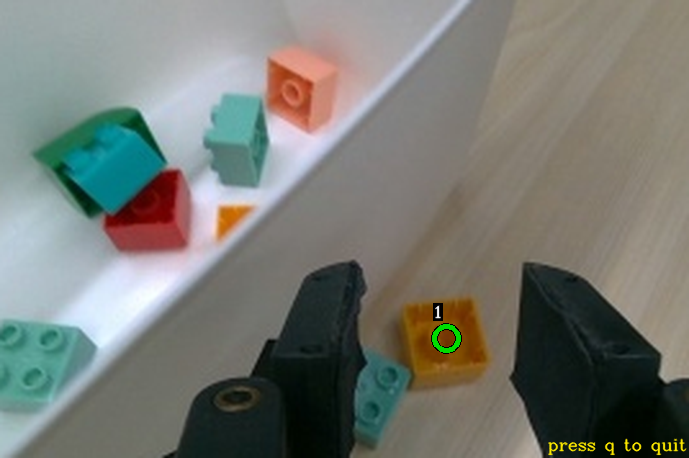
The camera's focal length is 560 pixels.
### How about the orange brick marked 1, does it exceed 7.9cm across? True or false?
False.

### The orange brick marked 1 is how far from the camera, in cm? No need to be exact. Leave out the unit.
24

